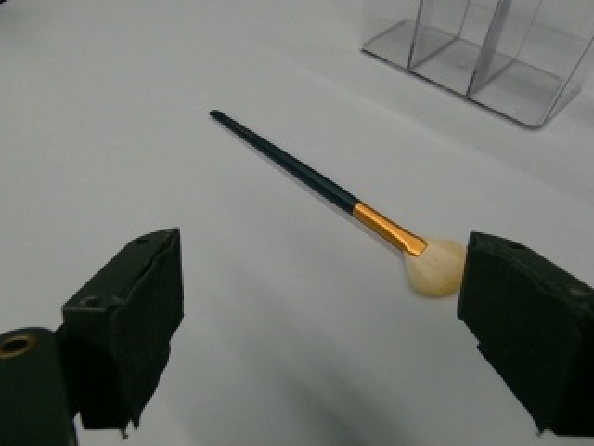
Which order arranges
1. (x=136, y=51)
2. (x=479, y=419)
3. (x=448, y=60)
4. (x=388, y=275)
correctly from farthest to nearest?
(x=136, y=51) > (x=448, y=60) > (x=388, y=275) > (x=479, y=419)

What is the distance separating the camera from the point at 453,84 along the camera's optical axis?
0.240 m

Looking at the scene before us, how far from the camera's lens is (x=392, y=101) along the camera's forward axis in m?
0.241

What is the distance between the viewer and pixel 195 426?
0.137 m

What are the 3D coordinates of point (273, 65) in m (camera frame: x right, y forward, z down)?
(-0.016, 0.269, -0.105)

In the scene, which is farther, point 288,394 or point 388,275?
point 388,275

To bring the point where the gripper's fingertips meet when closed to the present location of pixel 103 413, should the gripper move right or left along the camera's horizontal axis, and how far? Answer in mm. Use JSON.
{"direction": "left", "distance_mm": 37}

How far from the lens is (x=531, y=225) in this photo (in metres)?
0.184

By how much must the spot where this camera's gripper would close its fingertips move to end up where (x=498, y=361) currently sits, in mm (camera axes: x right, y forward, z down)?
(38, -26, 23)

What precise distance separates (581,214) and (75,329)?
0.682 ft

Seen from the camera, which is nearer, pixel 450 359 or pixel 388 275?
pixel 450 359

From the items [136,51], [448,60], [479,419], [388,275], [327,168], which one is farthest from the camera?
[136,51]

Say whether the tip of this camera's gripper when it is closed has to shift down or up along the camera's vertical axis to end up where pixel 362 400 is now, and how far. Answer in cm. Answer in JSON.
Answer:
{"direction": "down", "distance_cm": 5.5}

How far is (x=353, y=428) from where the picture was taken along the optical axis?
0.135 meters

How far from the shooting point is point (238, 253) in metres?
0.180

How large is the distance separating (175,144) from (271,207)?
2.95 inches

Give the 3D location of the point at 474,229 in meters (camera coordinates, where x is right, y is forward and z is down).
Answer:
(0.079, 0.183, 0.003)

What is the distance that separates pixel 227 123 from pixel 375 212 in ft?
0.340

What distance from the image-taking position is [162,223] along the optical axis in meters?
0.192

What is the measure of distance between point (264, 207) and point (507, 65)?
164 millimetres

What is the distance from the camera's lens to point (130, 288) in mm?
68

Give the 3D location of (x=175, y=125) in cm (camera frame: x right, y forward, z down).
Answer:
(-7.2, 23.7, -5.8)

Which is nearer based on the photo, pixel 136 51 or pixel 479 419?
pixel 479 419

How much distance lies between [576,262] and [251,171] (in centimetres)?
15.2

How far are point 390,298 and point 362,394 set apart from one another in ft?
0.131

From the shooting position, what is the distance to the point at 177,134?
0.231 metres

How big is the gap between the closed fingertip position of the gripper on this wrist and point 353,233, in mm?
74
